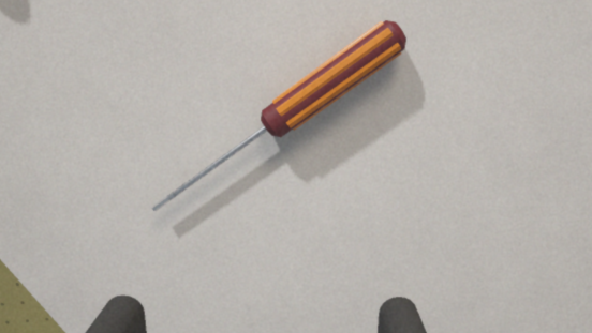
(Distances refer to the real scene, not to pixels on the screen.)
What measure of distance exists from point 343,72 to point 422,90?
0.146 feet

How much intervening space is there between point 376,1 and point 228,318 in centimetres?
18.5

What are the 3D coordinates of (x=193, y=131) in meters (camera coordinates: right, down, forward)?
(-0.052, -0.018, 0.239)

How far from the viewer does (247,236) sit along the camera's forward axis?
252 millimetres

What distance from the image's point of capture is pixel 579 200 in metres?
0.24

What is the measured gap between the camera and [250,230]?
0.25 meters

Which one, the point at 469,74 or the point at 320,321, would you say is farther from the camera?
the point at 320,321

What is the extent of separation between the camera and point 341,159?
240mm

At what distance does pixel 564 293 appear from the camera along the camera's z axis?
255 mm

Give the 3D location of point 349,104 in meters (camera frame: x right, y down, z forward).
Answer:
(0.026, -0.031, 0.234)

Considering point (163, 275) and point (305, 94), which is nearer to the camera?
point (305, 94)

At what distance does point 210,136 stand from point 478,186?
141 millimetres

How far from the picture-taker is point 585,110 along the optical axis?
231mm

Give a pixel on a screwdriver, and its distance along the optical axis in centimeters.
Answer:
[319,89], 21.6 centimeters

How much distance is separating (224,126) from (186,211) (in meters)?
0.05

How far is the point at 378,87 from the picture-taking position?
23.2 centimetres

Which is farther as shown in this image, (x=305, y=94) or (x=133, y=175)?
(x=133, y=175)

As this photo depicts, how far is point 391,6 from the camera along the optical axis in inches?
8.77
